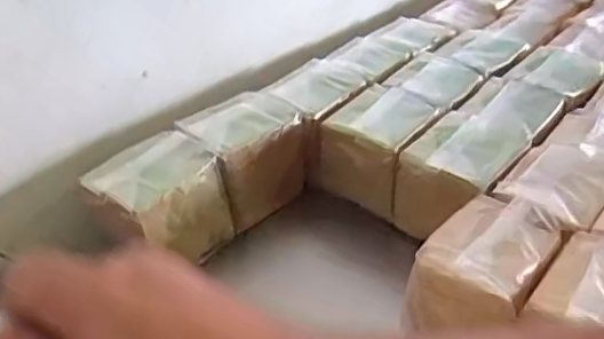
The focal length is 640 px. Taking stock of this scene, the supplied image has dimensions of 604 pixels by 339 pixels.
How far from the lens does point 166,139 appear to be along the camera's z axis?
75.3 centimetres

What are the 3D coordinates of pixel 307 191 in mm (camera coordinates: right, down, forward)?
(7, 29, 826)

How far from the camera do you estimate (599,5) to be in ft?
3.695

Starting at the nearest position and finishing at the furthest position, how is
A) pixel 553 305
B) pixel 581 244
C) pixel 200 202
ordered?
pixel 553 305, pixel 581 244, pixel 200 202

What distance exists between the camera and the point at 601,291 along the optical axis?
1.805ft

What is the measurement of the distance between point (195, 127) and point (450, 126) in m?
0.309

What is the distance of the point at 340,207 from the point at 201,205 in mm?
188

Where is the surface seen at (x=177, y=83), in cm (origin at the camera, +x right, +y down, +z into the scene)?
(-37.8, -26.3, 193.9)

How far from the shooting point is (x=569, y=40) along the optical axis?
101.8 centimetres

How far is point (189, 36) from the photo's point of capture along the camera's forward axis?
1.761m

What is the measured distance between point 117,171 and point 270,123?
0.631 ft

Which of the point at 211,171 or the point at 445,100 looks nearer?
the point at 211,171

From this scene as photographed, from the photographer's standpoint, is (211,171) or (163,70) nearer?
(211,171)

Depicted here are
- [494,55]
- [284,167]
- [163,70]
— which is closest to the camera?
[284,167]

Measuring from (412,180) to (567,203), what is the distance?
0.168 m

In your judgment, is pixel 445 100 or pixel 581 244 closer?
pixel 581 244

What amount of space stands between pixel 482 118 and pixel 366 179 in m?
0.166

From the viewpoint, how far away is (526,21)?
1040 mm

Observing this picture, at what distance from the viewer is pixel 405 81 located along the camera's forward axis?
0.859 m

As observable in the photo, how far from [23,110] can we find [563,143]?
61.7 cm

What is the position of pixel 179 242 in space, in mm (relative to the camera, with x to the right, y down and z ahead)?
(-138, 81, 714)

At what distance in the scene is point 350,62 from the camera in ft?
2.997

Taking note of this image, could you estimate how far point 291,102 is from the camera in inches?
32.58
